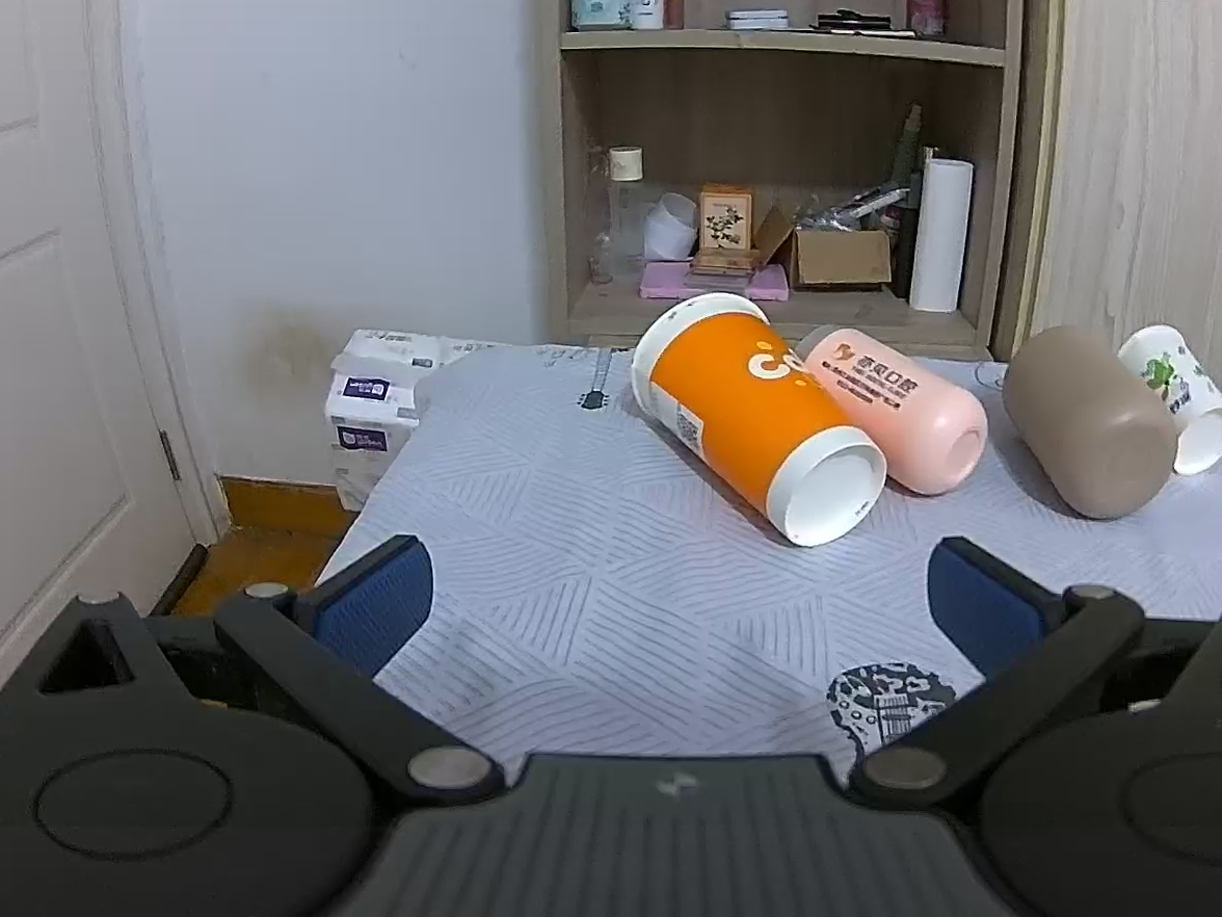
Is the x-value of the brown cup at (1086, 417) larger than that of the orange paper cup at (716, 374) in the image?
=> Yes.
From the viewpoint of someone standing in front of the camera but facing toward the lens, on which side, left or right, does the orange paper cup at (716, 374) sit relative to the brown cup at (1086, 417)?
=> Right.
